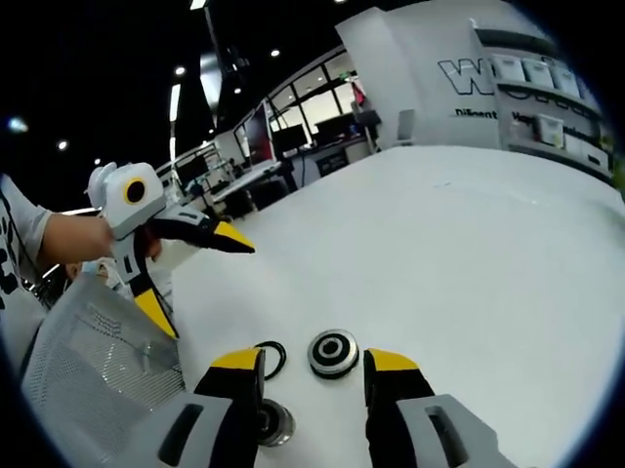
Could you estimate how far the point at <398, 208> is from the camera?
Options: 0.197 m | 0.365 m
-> 0.365 m
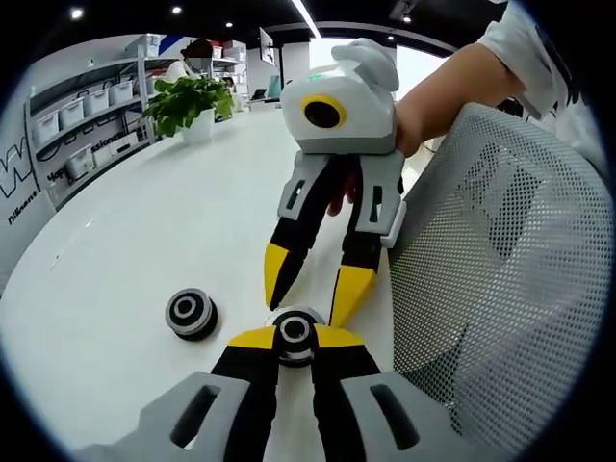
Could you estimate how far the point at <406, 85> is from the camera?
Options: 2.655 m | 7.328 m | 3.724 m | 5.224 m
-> 3.724 m
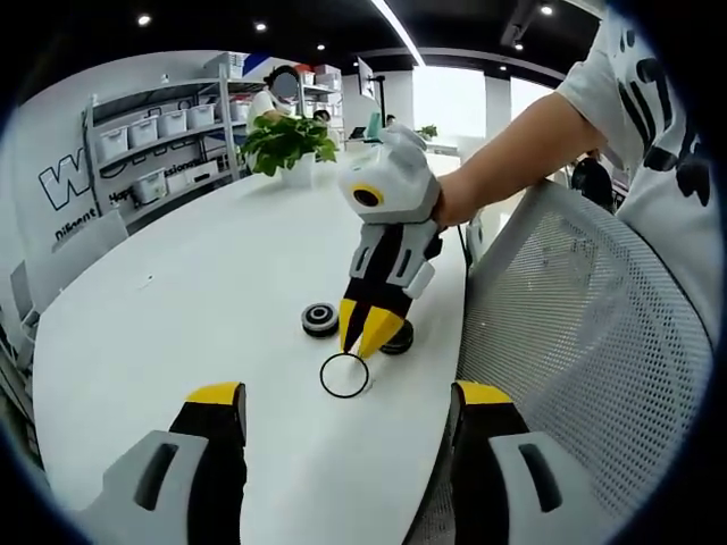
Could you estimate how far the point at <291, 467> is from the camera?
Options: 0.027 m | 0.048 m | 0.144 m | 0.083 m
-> 0.144 m
